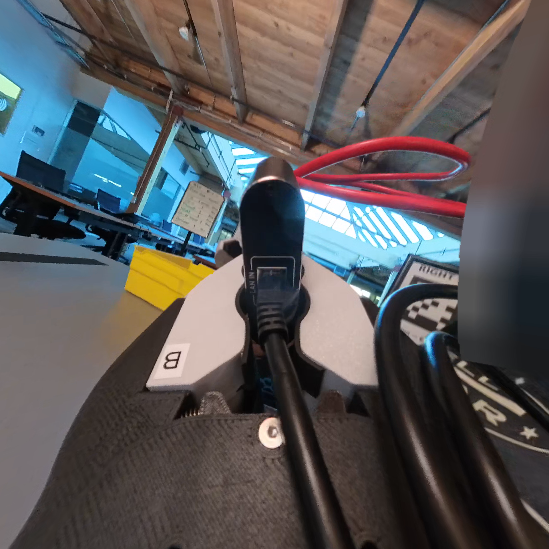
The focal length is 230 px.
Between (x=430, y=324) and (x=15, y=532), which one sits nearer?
(x=15, y=532)

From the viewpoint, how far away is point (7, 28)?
3197mm

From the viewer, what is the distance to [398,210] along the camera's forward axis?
4367 millimetres

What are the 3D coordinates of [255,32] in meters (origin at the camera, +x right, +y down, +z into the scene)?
(-0.226, -2.924, 2.779)

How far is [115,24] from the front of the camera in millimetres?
3611

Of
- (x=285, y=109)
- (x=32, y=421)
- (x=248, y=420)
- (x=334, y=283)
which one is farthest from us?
(x=285, y=109)

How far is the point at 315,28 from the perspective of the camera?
246.8 cm

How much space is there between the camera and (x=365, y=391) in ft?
0.202

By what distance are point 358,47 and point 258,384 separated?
11.534ft

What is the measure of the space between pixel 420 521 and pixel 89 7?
19.610 ft

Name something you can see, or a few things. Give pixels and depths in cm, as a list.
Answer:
- black switch [272,226]: 7.5 cm
- whiteboard [197,208]: 155.7 cm
- white sticker [171,360]: 6.9 cm

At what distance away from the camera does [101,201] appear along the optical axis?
11.239 ft

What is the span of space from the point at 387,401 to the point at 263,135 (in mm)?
4946

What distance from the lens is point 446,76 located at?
2233 millimetres

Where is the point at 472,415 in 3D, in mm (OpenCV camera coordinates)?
(48, 34, 55)

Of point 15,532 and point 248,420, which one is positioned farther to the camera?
point 15,532

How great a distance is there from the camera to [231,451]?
0.047 m

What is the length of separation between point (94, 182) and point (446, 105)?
603.9 centimetres
